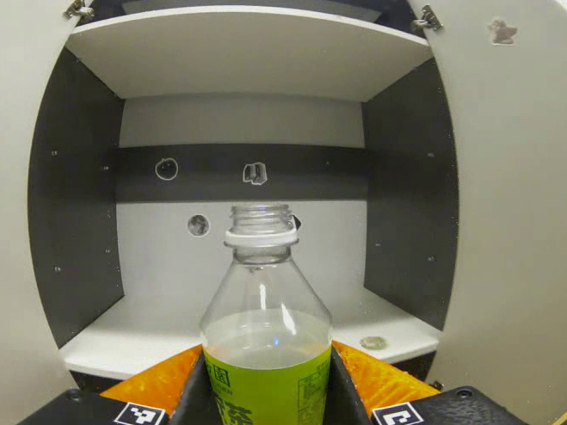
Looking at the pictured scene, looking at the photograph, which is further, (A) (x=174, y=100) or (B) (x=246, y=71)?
(A) (x=174, y=100)

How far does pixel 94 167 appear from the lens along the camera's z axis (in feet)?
1.13

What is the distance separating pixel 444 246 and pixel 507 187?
0.416ft

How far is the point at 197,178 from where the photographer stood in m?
0.46

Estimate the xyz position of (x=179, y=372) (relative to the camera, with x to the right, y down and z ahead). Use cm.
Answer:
(-4.8, 8.3, 10.2)

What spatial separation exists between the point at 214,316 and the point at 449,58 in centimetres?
36.9

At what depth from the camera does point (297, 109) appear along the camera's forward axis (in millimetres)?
487

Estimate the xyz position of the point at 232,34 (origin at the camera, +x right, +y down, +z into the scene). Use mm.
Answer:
(-59, -243, 265)

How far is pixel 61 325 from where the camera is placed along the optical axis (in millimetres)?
224

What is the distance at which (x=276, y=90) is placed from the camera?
45.6cm

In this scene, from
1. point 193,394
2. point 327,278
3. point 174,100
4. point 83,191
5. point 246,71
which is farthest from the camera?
point 327,278

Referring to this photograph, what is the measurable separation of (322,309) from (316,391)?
4.5 cm

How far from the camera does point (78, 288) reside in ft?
0.93

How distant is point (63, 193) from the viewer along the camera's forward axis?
26.3cm

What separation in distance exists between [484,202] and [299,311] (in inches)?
9.35

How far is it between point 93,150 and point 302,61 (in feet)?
1.12

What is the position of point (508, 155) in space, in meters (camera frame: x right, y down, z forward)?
(0.209, -0.064, 0.189)

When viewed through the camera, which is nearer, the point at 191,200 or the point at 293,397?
the point at 293,397

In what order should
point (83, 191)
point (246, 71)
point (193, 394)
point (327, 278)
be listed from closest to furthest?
point (193, 394), point (83, 191), point (246, 71), point (327, 278)

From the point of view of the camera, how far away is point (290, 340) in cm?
9.8

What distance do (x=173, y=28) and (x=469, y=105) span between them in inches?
13.41

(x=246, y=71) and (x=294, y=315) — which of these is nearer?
(x=294, y=315)

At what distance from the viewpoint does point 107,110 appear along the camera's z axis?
0.37 m
